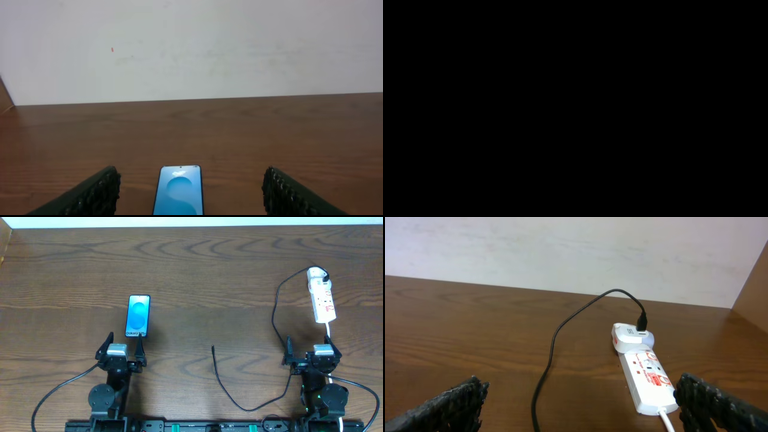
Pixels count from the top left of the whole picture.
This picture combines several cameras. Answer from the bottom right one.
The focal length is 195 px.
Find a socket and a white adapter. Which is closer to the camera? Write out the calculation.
Socket: pixel (648, 375), depth ≈ 30.3 cm
White adapter: pixel (630, 334), depth ≈ 34.1 cm
Depths: 30.3 < 34.1
Closer to the camera: socket
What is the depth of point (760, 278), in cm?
54.6
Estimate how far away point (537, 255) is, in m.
0.554
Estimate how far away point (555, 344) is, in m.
0.393
